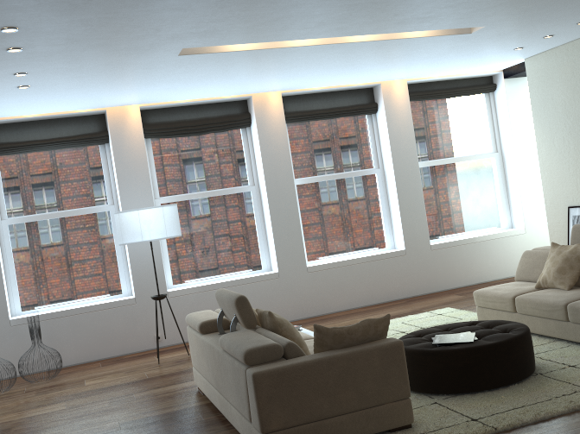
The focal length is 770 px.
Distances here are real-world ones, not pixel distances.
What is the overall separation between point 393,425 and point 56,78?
14.6 feet

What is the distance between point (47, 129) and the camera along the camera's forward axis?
955cm

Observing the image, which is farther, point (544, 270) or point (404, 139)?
point (404, 139)

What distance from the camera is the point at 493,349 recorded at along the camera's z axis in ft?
17.7

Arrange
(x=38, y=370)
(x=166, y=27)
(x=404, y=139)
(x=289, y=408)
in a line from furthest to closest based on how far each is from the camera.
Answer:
(x=404, y=139), (x=38, y=370), (x=166, y=27), (x=289, y=408)

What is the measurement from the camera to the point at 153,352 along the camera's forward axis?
369 inches

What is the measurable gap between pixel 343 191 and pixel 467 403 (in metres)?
5.74

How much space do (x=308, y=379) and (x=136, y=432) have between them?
1.88 metres

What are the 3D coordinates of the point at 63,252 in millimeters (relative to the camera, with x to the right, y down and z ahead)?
(-2787, 436, 9626)

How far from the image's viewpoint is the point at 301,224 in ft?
34.4

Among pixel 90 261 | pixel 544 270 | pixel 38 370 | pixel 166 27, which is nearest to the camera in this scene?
pixel 166 27

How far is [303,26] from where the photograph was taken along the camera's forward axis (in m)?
6.39

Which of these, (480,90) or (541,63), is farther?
(480,90)

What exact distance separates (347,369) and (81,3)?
285cm

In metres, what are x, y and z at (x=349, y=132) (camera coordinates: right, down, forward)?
(0.84, -1.19, 10.77)

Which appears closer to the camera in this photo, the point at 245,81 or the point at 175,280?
the point at 245,81

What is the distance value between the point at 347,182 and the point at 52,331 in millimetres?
4303

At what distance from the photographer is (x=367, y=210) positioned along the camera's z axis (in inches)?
424

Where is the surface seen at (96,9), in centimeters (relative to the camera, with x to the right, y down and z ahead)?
(-127, -136, 510)

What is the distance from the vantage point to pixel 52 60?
6415 mm

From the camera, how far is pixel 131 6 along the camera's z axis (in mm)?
5130

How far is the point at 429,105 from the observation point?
11.1 m

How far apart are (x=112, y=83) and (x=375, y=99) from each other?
13.9 feet
